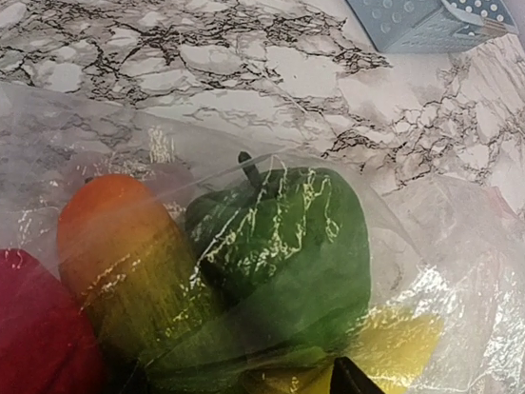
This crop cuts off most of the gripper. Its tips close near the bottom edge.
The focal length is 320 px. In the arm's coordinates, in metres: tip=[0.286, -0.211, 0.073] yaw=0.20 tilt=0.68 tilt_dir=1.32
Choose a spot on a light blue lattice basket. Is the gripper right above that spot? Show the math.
Light blue lattice basket: pixel (409, 12)
Going straight down, the gripper lands at: (231, 367)
Offset right in the picture ≈ 0.145 m
Offset up in the picture ≈ 0.212 m
Picture right, in the arm's axes = (cos(yaw), sin(yaw)) = (cos(0.20), sin(0.20)) = (0.980, 0.199)
Picture up, in the arm's axes = (-sin(yaw), cos(yaw)) = (-0.199, 0.980)
Move = offset right × picture right + offset up × picture up = 0.145 × (0.980, 0.199) + 0.212 × (-0.199, 0.980) = (0.100, 0.237) m
New position = tip + move = (0.286, -0.211) + (0.100, 0.237) = (0.386, 0.026) m
Distance to move = √(0.100² + 0.237²) = 0.257 m
Lined up (within 0.02 m)? 0.257 ≥ 0.02, so no
